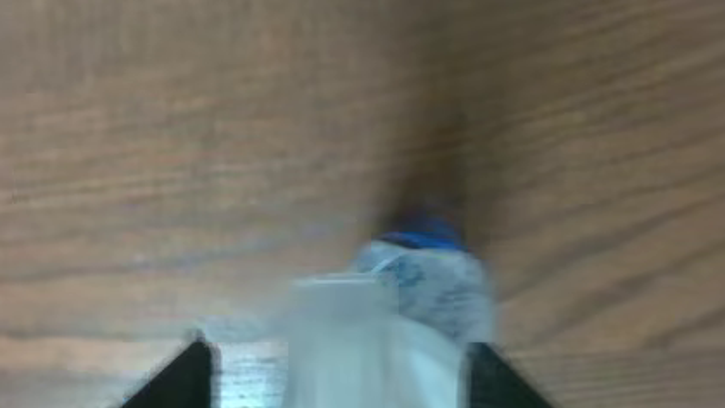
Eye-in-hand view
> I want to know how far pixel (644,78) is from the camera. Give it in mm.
I'd say 227 mm.
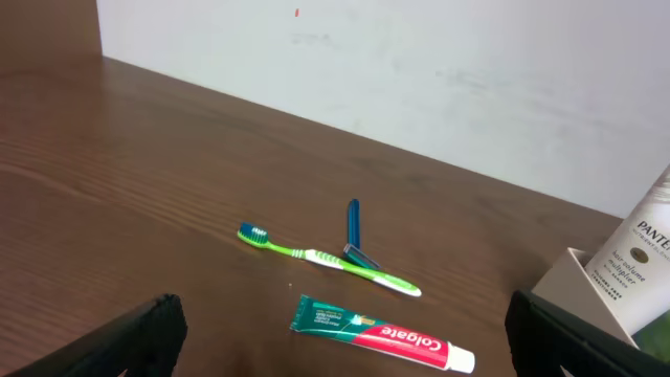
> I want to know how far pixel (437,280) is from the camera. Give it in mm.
I'd say 355 mm.
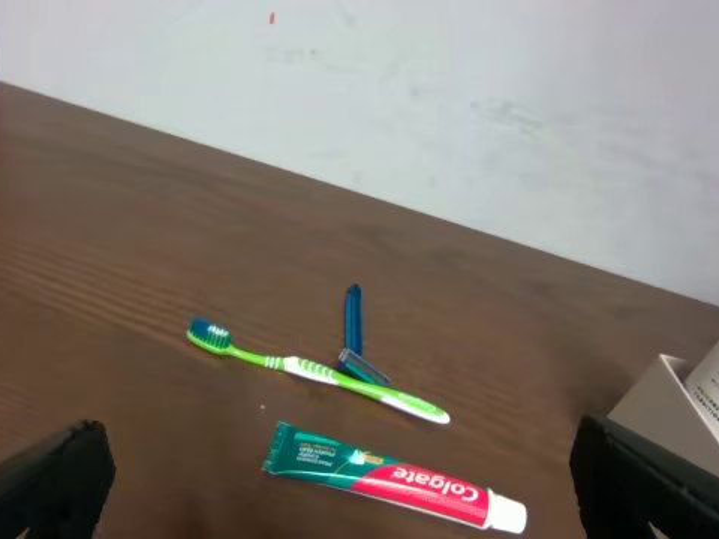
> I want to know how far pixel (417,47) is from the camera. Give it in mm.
I'd say 529 mm.
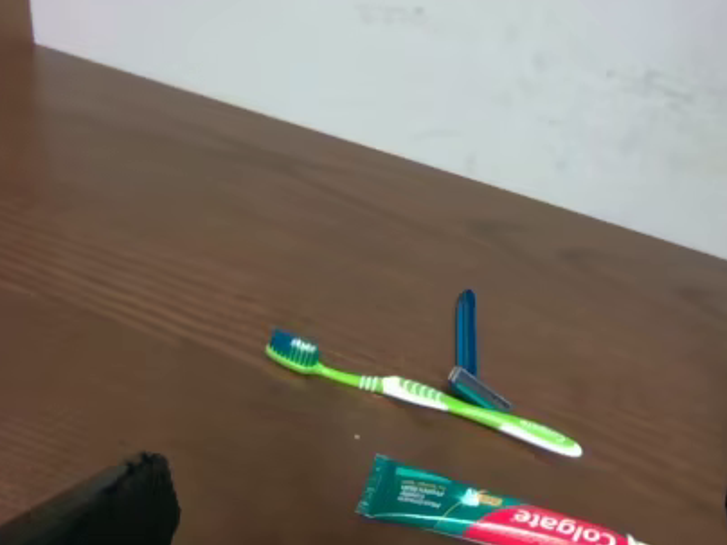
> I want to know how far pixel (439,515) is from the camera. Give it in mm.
I'd say 260 mm.
